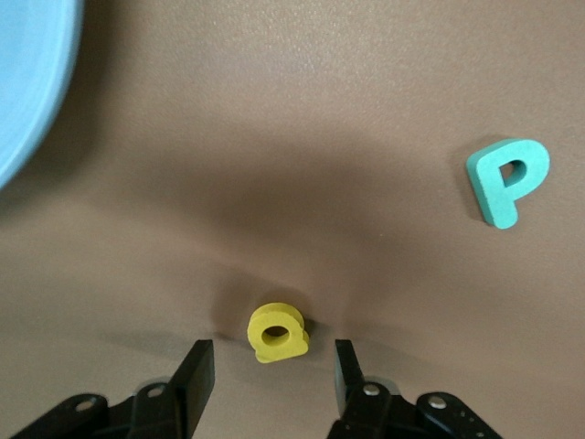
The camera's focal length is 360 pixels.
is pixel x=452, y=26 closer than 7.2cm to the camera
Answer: No.
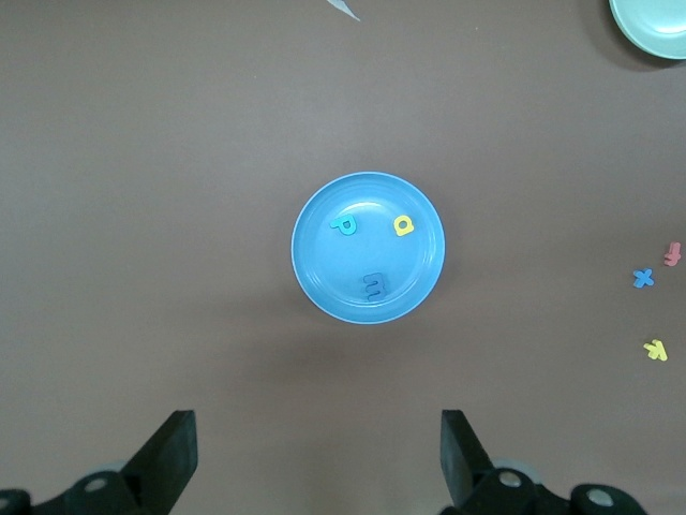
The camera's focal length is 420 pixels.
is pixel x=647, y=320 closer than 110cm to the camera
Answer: Yes.
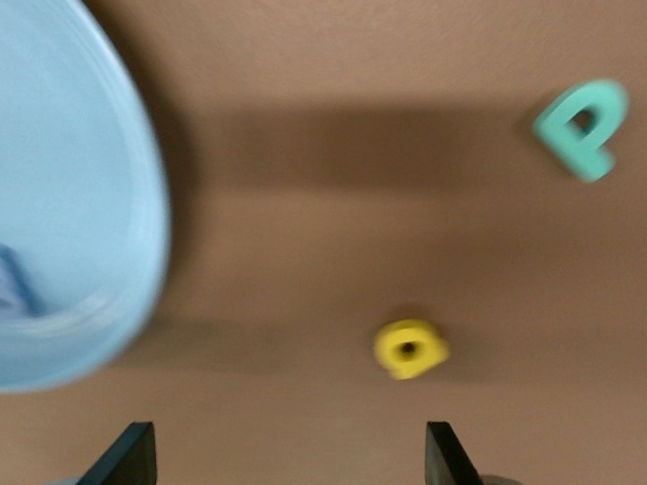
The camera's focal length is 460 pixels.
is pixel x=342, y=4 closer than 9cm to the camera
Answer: No.
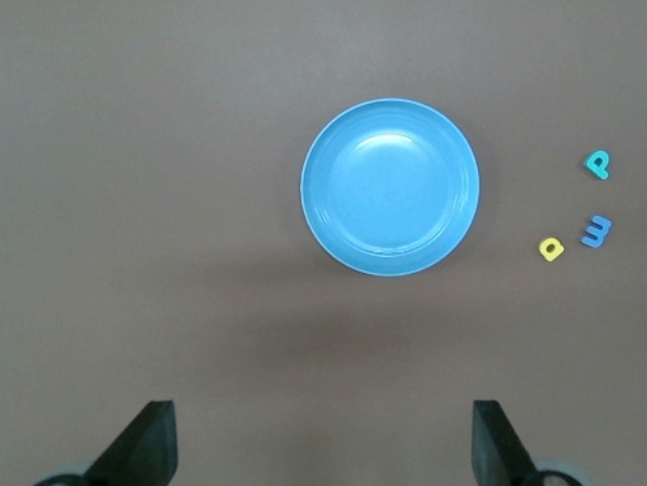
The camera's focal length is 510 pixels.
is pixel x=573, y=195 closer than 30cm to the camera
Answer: No.
